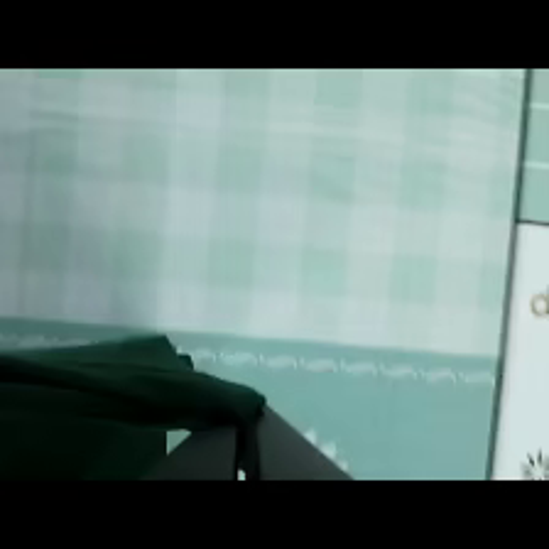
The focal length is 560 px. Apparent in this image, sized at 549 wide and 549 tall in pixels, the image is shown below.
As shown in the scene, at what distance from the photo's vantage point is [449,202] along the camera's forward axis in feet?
1.619

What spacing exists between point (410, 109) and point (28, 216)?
1.109 ft

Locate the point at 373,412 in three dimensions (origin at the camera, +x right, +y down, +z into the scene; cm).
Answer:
(11.8, 9.4, 49.0)

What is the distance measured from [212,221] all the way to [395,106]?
7.37 inches

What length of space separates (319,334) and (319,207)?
0.110m

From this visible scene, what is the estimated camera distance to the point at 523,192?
497 millimetres

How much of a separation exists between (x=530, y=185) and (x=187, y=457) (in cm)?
46.8

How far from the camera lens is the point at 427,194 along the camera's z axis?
1.613 ft

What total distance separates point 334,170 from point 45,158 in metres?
0.244

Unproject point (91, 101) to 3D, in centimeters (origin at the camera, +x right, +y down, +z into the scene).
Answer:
(-12.2, -17.0, 46.8)

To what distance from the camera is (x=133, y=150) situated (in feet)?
1.549

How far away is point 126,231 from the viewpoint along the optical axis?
474 millimetres

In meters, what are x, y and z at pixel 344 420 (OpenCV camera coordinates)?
(0.092, 0.100, 0.488)

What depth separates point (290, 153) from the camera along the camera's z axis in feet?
1.580

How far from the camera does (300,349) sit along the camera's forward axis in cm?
48.6

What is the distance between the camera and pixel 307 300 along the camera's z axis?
48.6cm

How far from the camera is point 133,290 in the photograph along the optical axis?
1.565ft

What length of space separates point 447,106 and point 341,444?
308 millimetres
